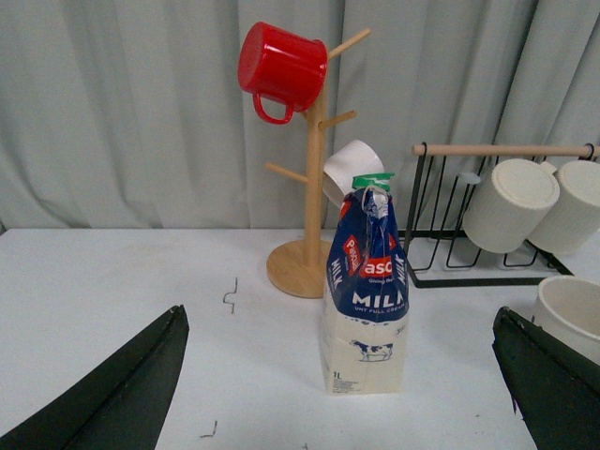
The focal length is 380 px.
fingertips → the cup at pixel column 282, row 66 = 31.2 cm.
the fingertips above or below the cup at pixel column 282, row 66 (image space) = Below.
